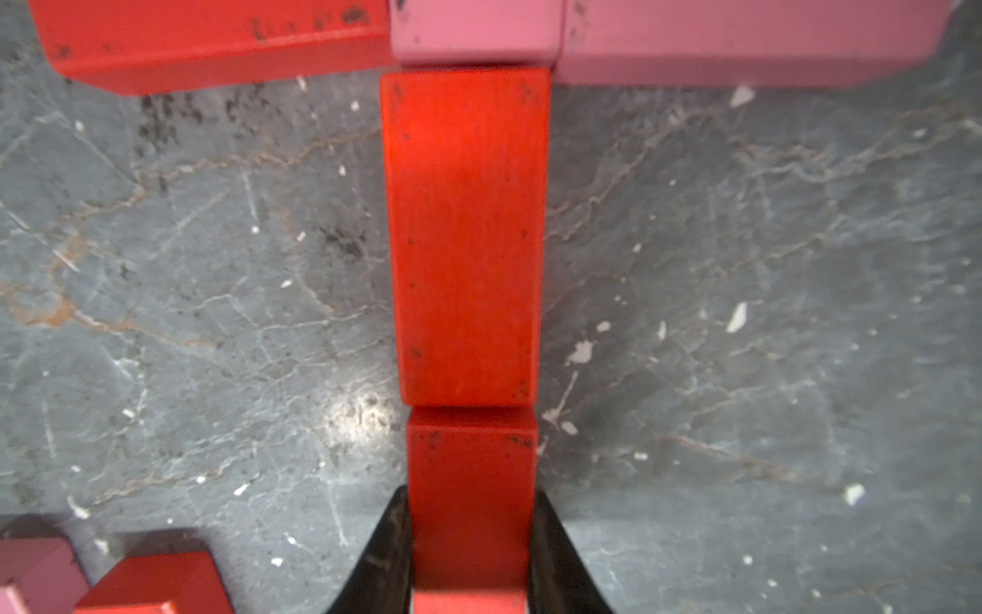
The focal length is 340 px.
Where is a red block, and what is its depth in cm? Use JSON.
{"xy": [471, 466], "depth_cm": 7.8}
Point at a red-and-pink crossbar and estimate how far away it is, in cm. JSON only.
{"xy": [479, 26], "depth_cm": 5.7}
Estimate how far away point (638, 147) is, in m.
0.07
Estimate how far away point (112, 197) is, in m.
0.08
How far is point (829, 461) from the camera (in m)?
0.09
